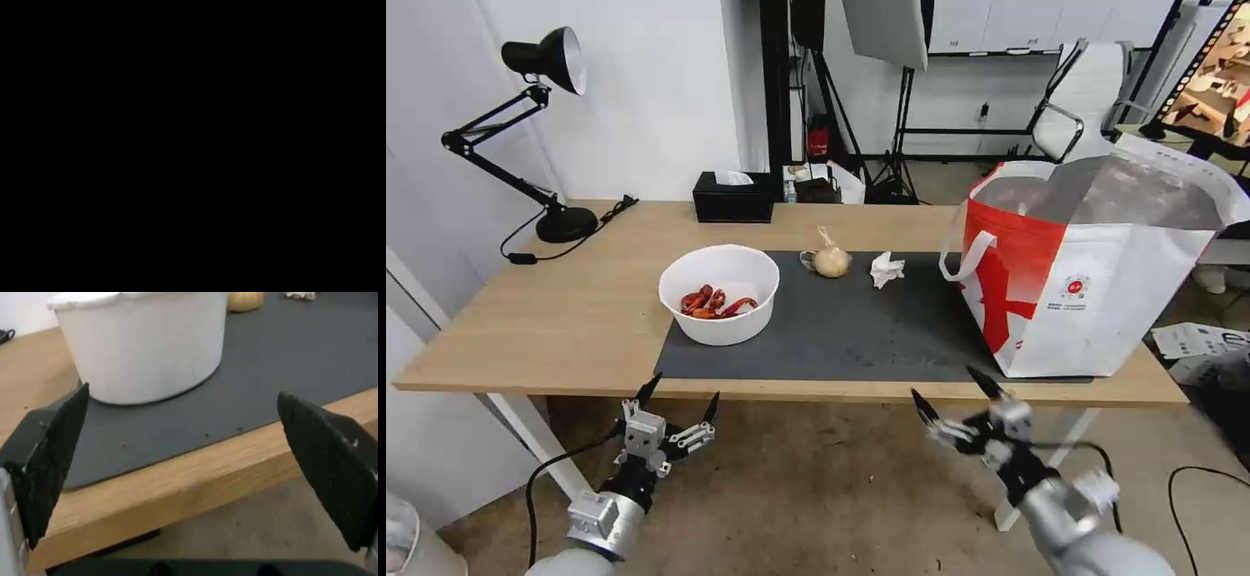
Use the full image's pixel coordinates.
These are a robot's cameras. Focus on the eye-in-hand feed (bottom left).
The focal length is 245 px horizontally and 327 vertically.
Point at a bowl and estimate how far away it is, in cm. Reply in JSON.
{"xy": [148, 332], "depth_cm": 22.0}
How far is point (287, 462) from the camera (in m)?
0.184
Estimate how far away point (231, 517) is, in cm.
114.5
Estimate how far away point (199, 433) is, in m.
0.211
